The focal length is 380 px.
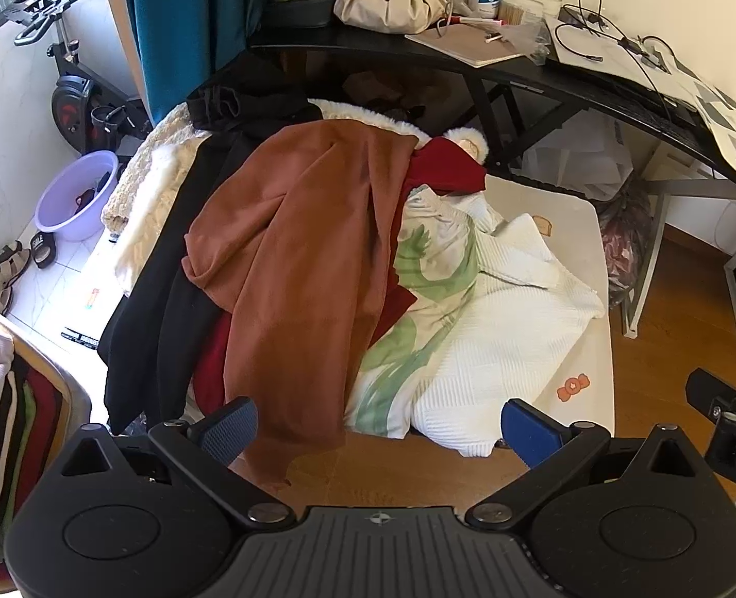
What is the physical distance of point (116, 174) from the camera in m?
1.128

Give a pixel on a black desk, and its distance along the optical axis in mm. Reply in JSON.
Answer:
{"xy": [557, 77], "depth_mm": 503}

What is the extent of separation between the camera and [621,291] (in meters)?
0.903

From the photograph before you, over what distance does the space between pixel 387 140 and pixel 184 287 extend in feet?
1.198

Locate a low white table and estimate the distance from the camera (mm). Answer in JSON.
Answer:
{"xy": [591, 258], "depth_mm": 563}

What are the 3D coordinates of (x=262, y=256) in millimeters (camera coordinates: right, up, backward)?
(-129, 52, -456)

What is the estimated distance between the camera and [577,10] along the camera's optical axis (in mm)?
601

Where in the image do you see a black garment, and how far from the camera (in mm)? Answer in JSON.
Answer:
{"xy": [155, 304], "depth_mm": 459}

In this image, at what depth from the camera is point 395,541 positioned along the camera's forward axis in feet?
0.176

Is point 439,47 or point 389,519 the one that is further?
point 439,47

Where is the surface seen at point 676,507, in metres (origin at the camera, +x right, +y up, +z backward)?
(0.058, -0.039, -0.047)

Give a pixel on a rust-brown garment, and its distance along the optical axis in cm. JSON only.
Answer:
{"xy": [300, 258], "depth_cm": 45.3}

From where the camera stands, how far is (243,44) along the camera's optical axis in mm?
565

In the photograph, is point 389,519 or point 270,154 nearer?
point 389,519

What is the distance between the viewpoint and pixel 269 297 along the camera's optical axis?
1.434 ft

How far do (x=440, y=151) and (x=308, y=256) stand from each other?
273 millimetres

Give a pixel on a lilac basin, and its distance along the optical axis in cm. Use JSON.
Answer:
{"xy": [81, 193], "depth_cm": 123.6}

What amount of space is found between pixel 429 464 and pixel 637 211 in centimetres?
86.0

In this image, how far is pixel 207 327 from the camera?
0.449 m

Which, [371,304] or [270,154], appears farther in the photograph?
[270,154]

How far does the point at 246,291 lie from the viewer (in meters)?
0.446

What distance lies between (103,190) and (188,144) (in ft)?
2.818
